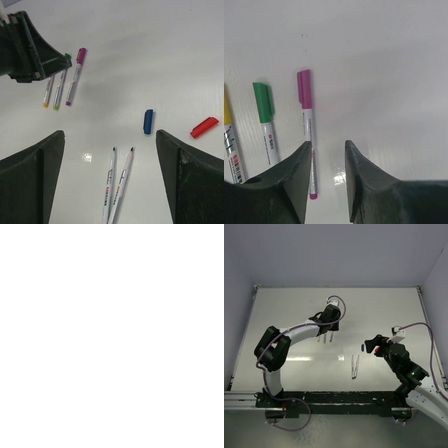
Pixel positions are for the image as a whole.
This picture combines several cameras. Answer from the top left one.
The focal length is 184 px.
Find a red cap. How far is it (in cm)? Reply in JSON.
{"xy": [204, 127], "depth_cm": 26.4}
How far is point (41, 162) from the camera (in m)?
0.099
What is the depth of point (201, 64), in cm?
29.9
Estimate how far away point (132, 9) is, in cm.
40.1
